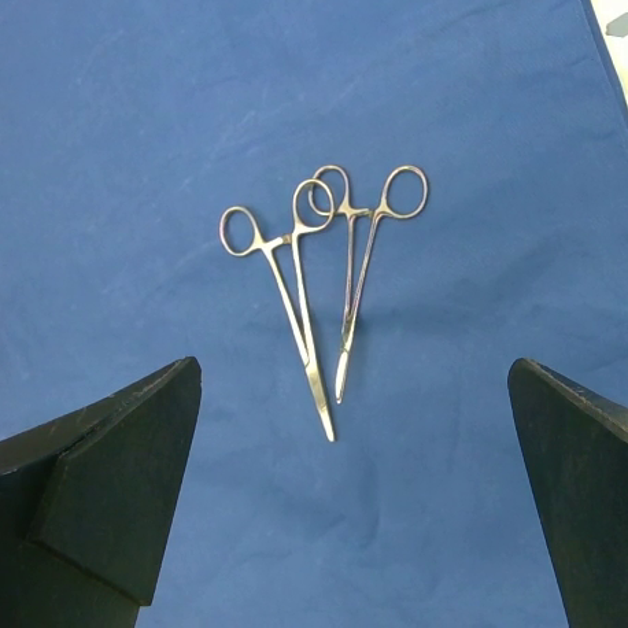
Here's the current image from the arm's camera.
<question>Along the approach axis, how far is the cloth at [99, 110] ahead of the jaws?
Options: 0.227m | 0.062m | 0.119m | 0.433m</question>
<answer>0.227m</answer>
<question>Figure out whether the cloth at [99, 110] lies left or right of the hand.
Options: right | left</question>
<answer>left</answer>
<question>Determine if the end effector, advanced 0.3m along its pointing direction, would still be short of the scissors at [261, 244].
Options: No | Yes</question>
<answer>No</answer>
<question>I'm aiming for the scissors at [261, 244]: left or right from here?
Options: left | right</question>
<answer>left</answer>
